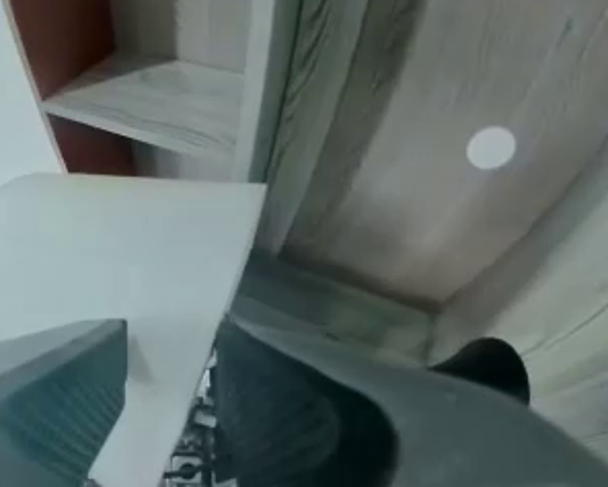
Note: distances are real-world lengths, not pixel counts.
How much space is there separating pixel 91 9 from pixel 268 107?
0.737 ft

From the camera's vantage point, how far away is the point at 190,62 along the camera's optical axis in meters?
0.280

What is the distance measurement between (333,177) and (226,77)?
6.72 inches

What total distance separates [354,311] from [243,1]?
45.3cm

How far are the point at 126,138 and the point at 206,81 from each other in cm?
19.1

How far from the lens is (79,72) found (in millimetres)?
228

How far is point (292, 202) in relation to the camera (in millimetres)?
411

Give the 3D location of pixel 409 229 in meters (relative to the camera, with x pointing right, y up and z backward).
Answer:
(0.135, 0.015, -0.425)

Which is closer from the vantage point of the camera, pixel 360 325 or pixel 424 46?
pixel 424 46

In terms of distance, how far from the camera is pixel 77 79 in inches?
8.98

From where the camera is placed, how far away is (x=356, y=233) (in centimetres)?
45.0

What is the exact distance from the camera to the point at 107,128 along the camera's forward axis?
0.220 metres

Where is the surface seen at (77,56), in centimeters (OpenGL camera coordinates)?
(-21.7, 18.6, -21.4)

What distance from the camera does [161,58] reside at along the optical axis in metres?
0.275

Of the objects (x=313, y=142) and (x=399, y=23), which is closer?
(x=399, y=23)

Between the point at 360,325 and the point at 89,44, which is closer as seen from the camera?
the point at 89,44

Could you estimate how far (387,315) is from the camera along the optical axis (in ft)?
1.750

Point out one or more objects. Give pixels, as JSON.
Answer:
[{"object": "shade wall", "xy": [99, 259]}]
